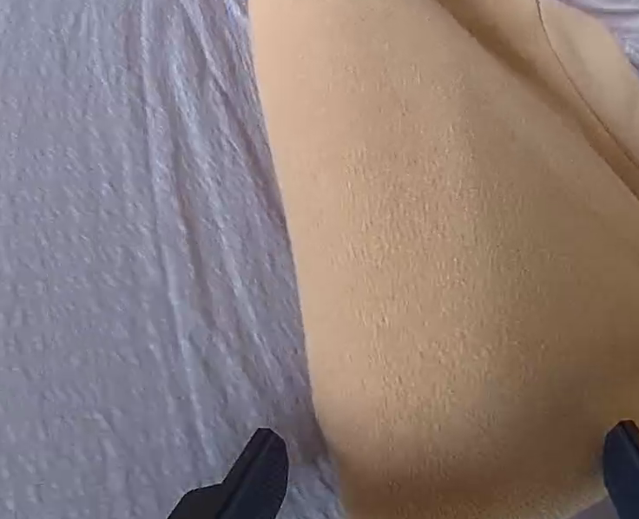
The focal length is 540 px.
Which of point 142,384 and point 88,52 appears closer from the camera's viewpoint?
point 142,384

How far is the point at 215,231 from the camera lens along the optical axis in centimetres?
14.4

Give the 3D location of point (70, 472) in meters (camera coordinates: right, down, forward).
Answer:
(-0.056, 0.043, 0.100)

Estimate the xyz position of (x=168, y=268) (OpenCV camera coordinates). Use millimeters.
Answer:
(-39, 2, 133)

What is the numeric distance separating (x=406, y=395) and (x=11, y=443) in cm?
9.1

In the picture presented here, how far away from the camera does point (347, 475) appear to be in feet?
0.385

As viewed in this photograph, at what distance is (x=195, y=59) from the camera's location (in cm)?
17.3

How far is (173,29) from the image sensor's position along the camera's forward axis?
178mm

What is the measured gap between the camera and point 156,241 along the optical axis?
13.5 centimetres

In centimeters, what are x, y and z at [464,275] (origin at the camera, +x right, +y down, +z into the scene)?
(3.4, 0.4, 12.5)

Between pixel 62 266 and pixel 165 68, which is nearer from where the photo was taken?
pixel 62 266

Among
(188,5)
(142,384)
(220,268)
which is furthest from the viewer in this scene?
(188,5)

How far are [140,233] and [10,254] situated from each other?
1.39 inches

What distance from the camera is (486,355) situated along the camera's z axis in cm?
11.9

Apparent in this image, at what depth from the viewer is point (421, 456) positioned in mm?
114

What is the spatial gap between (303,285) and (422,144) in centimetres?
4.8

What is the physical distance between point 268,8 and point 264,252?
81 mm

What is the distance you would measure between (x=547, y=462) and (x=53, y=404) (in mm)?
116

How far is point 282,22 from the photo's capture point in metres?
0.158

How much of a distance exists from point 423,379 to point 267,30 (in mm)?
117

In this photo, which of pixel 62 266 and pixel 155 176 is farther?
pixel 155 176

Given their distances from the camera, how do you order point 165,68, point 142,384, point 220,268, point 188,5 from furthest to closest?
point 188,5 > point 165,68 > point 220,268 > point 142,384

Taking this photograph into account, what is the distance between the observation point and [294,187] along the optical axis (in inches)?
5.62
